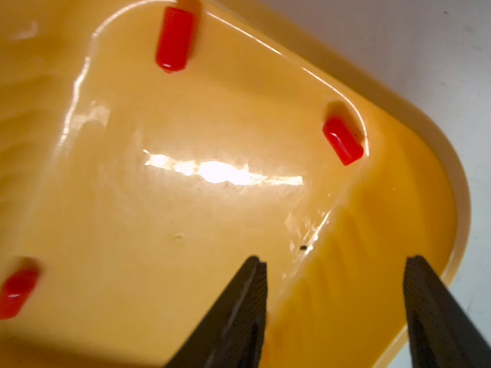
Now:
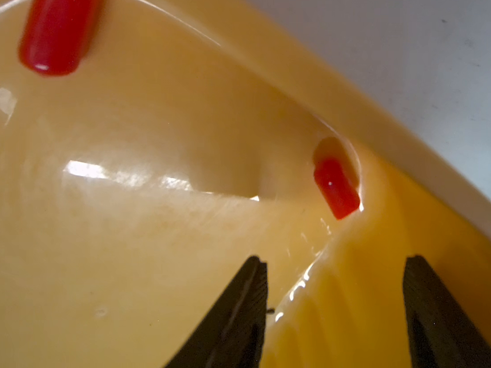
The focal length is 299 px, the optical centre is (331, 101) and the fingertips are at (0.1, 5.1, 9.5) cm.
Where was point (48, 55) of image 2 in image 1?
[170, 58]
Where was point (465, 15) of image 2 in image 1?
[464, 7]
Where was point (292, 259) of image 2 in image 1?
[315, 200]
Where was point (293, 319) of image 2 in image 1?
[320, 252]
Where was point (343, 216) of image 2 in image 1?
[350, 162]
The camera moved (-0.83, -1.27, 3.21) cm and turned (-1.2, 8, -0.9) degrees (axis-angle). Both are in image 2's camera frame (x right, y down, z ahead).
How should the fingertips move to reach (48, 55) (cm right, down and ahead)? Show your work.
Same point in image 1: (170, 58)
Lens distortion: small
Corrected for the turn = (170, 58) rotated by (1.2, -8, 0.9) degrees = (111, 44)
Shift in x = 111 - 48 = 63 px
Pixels from centre = 111 - 331 = -220 px
Depth = (focal length * move right - pixels from centre * move ahead) / shift = (299 * (-0.83) - (-220) * 3.21) / 63 = (-248.17 - (-706.2)) / 63 = 458.03 / 63 = 7.3 cm
Right of the camera = (x - centre x) * depth / focal length = (48 - 331) * 7.3 / 299 = -6.9 cm
Down from the camera = (y - centre y) * depth / focal length = (55 - 101) * 7.3 / 299 = -1.1 cm
From the fingertips = (right, down, depth) - fingertips = (-6.9, -1.1, 7.3) - (0.1, 5.1, 9.5) = (-7.0, -6.2, -2.2) cm
Is that point where the fingertips would close? no
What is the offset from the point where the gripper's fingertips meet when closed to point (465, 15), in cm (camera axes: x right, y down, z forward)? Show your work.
Same point in image 1: (464, 7)
Lens distortion: small
Corrected for the turn = (464, 7) rotated by (1.2, -8, 0.9) degrees = (419, 7)
Shift in x = 419 - 465 = -46 px
Pixels from centre = 419 - 331 = 88 px
Depth = (focal length * move right - pixels from centre * move ahead) / shift = (299 * (-0.83) - 88 * 3.21) / (-46) = (-248.17 - 282.48) / (-46) = -530.65 / (-46) = 11.5 cm
Right of the camera ~ 5.2 cm
Down from the camera ~ -3.1 cm
From the fingertips = (right, down, depth) - fingertips = (5.2, -3.1, 11.5) - (0.1, 5.1, 9.5) = (5.1, -8.2, 2.0) cm
Is that point where the fingertips would close? no
